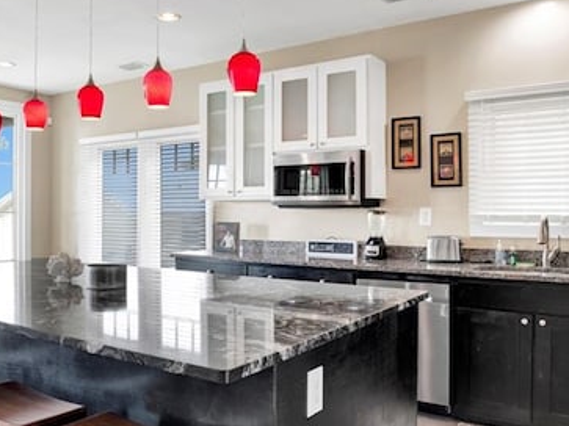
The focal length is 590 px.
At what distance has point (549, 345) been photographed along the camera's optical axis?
3.37 m

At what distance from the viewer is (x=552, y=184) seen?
389 cm

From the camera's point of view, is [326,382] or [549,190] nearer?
[326,382]

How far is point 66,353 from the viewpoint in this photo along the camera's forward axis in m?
2.08

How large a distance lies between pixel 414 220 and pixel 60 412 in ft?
9.97

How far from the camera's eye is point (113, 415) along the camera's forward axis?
174cm

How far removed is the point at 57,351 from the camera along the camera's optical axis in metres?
2.11

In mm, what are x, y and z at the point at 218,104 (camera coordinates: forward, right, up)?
(4883, -554, 906)

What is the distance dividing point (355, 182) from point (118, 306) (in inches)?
96.2

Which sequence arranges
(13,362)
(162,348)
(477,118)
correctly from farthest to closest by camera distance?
(477,118), (13,362), (162,348)

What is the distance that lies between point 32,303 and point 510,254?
2985mm

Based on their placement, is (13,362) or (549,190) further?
(549,190)

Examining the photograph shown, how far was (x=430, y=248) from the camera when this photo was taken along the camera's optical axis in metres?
4.09

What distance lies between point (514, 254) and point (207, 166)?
2392 mm

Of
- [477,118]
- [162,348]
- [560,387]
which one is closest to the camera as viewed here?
[162,348]

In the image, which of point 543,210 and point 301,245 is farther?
point 301,245

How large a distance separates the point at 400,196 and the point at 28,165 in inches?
160

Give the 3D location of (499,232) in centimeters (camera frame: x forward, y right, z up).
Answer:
(401, 136, -13)

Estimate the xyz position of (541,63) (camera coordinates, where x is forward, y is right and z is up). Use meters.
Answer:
(3.91, 1.57, 0.93)

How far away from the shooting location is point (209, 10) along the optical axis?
12.7 feet

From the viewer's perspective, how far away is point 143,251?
5.68 metres

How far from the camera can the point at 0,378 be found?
2361mm

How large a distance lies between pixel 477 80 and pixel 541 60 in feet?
1.25
